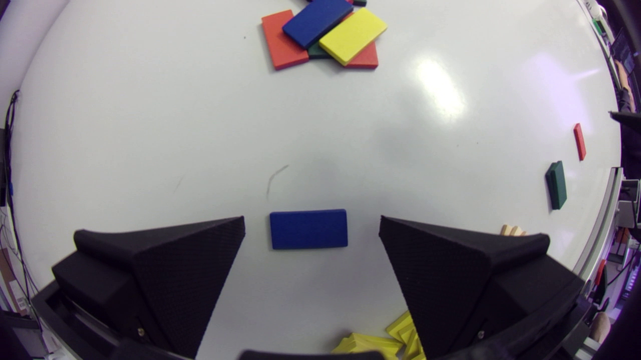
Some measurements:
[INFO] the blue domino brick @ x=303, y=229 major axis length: 1.6 inches
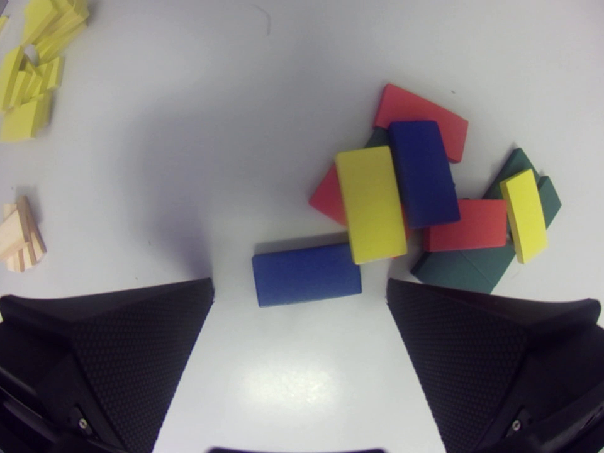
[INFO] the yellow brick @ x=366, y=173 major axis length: 1.6 inches
